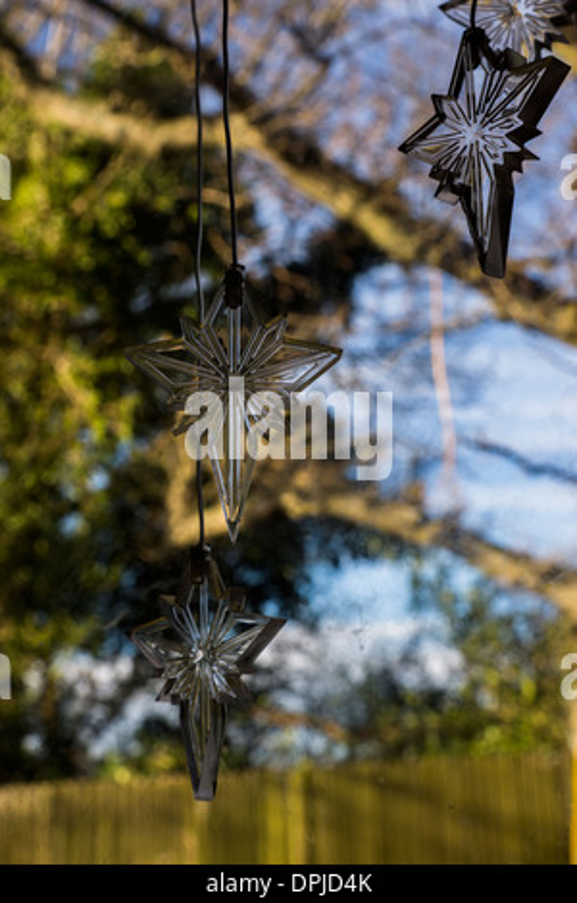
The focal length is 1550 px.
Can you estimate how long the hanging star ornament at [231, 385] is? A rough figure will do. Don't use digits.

ninety millimetres

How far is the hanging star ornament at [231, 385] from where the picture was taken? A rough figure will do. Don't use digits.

five hundred thirteen millimetres

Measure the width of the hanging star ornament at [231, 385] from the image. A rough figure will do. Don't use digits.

sixty-three millimetres

